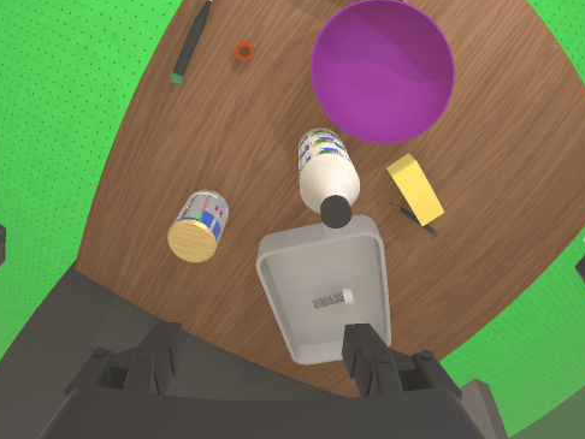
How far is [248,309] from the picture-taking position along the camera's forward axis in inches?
26.07

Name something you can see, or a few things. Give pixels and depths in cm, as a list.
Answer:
- bowl [382, 70]: 43.2 cm
- nut [238, 51]: 41.3 cm
- marker [190, 43]: 40.0 cm
- block [415, 189]: 48.6 cm
- can [199, 226]: 43.8 cm
- pencil [413, 218]: 54.4 cm

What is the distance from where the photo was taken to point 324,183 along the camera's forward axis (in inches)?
13.16

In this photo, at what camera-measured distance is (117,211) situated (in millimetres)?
550

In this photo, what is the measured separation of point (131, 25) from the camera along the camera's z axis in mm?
1036

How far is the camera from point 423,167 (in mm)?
508

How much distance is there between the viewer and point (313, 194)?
1.122 feet

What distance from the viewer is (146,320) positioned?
656mm

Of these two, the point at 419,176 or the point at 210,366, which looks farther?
the point at 210,366

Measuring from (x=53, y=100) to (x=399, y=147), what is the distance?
148.6cm

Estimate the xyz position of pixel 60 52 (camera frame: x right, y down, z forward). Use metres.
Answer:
(-0.997, -0.744, 1.055)

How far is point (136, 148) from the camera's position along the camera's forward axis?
0.493m

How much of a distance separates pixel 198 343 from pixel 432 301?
20.98 inches

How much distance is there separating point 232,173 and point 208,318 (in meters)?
0.341

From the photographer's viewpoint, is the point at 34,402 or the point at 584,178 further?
the point at 584,178

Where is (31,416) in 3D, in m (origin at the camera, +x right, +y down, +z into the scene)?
(-0.420, 0.322, 0.345)

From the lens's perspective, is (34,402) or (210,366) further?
(210,366)

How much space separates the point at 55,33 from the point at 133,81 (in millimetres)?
475
